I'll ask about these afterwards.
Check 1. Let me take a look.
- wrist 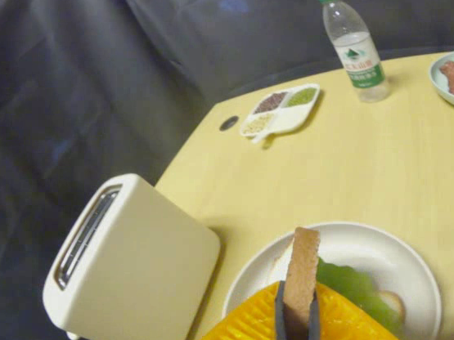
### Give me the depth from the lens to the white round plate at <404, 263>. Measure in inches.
7.5

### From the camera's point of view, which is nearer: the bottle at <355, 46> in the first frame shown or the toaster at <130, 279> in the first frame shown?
toaster

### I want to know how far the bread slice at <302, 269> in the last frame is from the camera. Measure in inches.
4.9

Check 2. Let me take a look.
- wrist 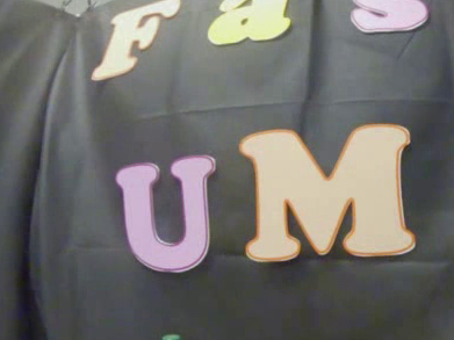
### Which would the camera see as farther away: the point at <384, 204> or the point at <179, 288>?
point at <179, 288>

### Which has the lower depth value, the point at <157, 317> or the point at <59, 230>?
point at <157, 317>

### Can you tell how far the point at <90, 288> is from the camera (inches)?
39.6

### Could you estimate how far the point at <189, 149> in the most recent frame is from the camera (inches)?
37.6

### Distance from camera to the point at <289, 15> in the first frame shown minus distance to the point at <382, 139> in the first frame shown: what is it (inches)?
10.3

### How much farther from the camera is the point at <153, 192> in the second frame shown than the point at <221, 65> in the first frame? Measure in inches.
6.1

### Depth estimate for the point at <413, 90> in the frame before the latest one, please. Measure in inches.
14.1

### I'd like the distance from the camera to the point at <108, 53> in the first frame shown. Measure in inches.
29.9

